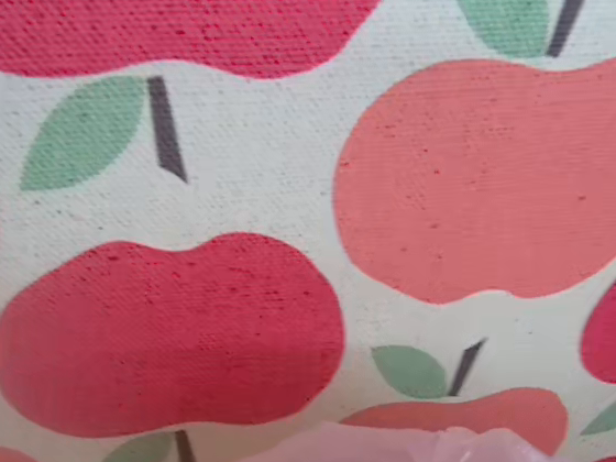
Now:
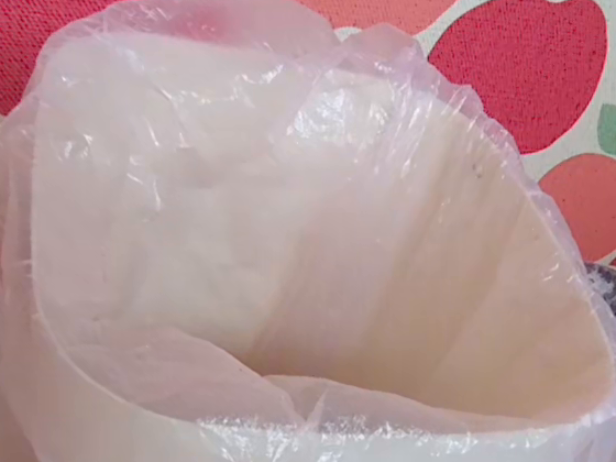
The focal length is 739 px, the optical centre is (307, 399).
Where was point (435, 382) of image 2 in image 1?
out of view
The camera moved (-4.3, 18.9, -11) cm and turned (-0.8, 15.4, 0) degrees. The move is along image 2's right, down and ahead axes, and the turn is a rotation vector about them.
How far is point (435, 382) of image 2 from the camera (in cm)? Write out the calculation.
Same point in image 1: out of view, so can't triangulate
Estimated depth ≈ 37.3 cm
